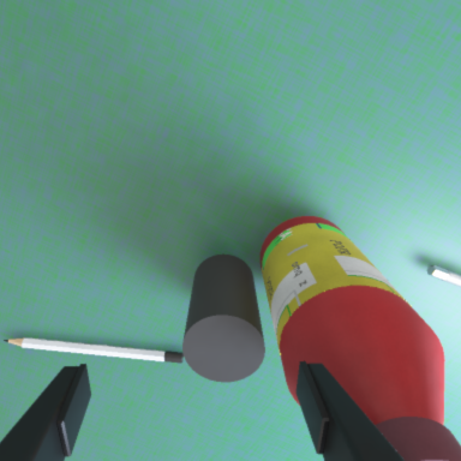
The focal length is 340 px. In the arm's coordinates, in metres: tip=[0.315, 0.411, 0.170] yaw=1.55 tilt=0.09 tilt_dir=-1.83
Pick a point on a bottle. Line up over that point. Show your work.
Bottle: pixel (357, 335)
Where the gripper would land: (209, 231)
Gap right in the image ≈ 0.058 m
Gap up in the image ≈ 0.006 m (measured in the arm's xy plane; from this camera angle, the point appears below the landing spot)
Image right, in the arm's axes = (cos(yaw), sin(yaw)) = (cos(1.55), sin(1.55)) = (0.021, 1.000)
Image up, in the arm's axes = (-sin(yaw), cos(yaw)) = (-1.000, 0.021)
Move = gap right * image right + gap up * image up = 0.058 * (0.021, 1.000) + 0.006 * (-1.000, 0.021) = (-0.005, 0.058) m
Target = tip + move = (0.315, 0.411) + (-0.005, 0.058) = (0.310, 0.469) m
Distance to move = sqrt((-0.005)^2 + 0.058^2) = 0.058 m
Lined up before the move (within 0.02 m)? 0.058 >= 0.02, so no
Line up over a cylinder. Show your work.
Cylinder: pixel (223, 321)
Where the gripper would land: (209, 231)
Gap right in the image ≈ 0.010 m
Gap up in the image ≈ -0.021 m
Image right, in the arm's axes = (cos(yaw), sin(yaw)) = (cos(1.55), sin(1.55)) = (0.021, 1.000)
Image up, in the arm's axes = (-sin(yaw), cos(yaw)) = (-1.000, 0.021)
Move = gap right * image right + gap up * image up = 0.010 * (0.021, 1.000) + (-0.021) * (-1.000, 0.021) = (0.021, 0.010) m
Target = tip + move = (0.315, 0.411) + (0.021, 0.010) = (0.336, 0.421) m
Distance to move = sqrt(0.021^2 + 0.010^2) = 0.023 m
Lined up before the move (within 0.02 m)? 0.023 >= 0.02, so no
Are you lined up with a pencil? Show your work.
Pencil: pixel (99, 349)
Where the gripper would land: (209, 231)
Gap right in the image ≈ -0.088 m
Gap up in the image ≈ -0.100 m
Image right, in the arm's axes = (cos(yaw), sin(yaw)) = (cos(1.55), sin(1.55)) = (0.021, 1.000)
Image up, in the arm's axes = (-sin(yaw), cos(yaw)) = (-1.000, 0.021)
Move = gap right * image right + gap up * image up = -0.088 * (0.021, 1.000) + (-0.100) * (-1.000, 0.021) = (0.098, -0.090) m
Target = tip + move = (0.315, 0.411) + (0.098, -0.090) = (0.413, 0.321) m
Distance to move = sqrt(0.098^2 + (-0.090)^2) = 0.133 m
Lined up (within 0.02 m)? 0.133 >= 0.02, so no
